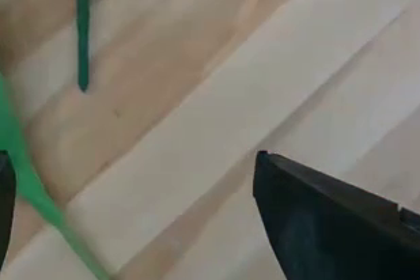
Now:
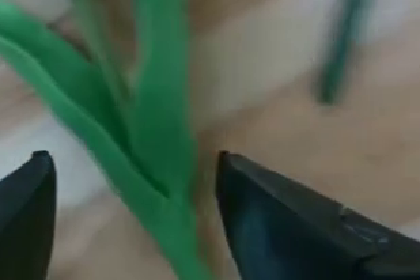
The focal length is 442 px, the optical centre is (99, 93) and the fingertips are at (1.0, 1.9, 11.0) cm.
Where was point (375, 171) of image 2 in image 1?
[118, 119]
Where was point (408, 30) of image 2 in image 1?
[114, 45]
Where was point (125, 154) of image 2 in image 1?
out of view
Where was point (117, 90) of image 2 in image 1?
out of view
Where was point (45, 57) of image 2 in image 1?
out of view
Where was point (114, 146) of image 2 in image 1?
out of view
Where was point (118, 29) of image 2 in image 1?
out of view
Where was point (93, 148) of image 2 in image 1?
out of view
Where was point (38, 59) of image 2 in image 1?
out of view
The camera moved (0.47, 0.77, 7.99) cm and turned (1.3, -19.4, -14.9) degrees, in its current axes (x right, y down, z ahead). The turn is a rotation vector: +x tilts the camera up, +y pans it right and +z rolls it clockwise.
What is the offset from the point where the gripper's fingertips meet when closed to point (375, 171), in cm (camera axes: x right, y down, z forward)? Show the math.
Match in image 1: (118, 119)
Lens distortion: small
Corrected for the turn = (118, 119) rotated by (-1.3, 19.4, 14.9) degrees = (265, 156)
Disparity in x = 265 - 375 = -110 px
Pixels from centre = 265 - 99 = 166 px
Depth = (focal length * move right - pixels from centre * move ahead) / disparity = (442 * 0.47 - 166 * 7.99) / (-110) = (207.74 - 1326.34) / (-110) = -1118.6 / (-110) = 10.2 cm
Right of the camera = (x - centre x) * depth / focal length = (375 - 99) * 10.2 / 442 = 6.4 cm
Down from the camera = (y - centre y) * depth / focal length = (171 - 93) * 10.2 / 442 = 1.8 cm
Offset = (right, down, depth) - fingertips = (6.4, 1.8, 10.2) - (1.0, 1.9, 11.0) = (5.4, -0.1, -0.8) cm
Between the fingers? no
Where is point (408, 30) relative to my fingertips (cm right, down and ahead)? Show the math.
Match in image 1: (114, 45)
Lens distortion: small
Corrected for the turn = (114, 45) rotated by (-1.3, 19.4, 14.9) degrees = (282, 78)
Disparity in x = 282 - 408 = -126 px
Pixels from centre = 282 - 99 = 183 px
Depth = (focal length * move right - pixels from centre * move ahead) / disparity = (442 * 0.47 - 183 * 7.99) / (-126) = (207.74 - 1462.17) / (-126) = -1254.43 / (-126) = 10.0 cm
Right of the camera = (x - centre x) * depth / focal length = (408 - 99) * 10.0 / 442 = 7.0 cm
Down from the camera = (y - centre y) * depth / focal length = (30 - 93) * 10.0 / 442 = -1.4 cm
Offset = (right, down, depth) - fingertips = (7.0, -1.4, 10.0) - (1.0, 1.9, 11.0) = (6.0, -3.3, -1.0) cm
Between the fingers? no
